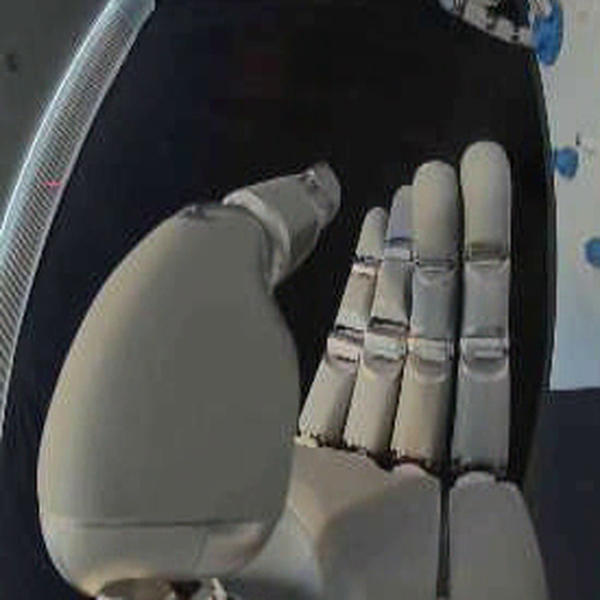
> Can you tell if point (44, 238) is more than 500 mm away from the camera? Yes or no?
Yes
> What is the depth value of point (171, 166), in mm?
Roughly 772 mm.
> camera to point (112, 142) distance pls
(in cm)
Estimated at 90.8 cm.
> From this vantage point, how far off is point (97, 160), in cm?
Point (97, 160) sits about 92.0 cm away.
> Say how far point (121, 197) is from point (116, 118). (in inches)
Roughly 13.9 in.
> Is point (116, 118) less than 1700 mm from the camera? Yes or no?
Yes
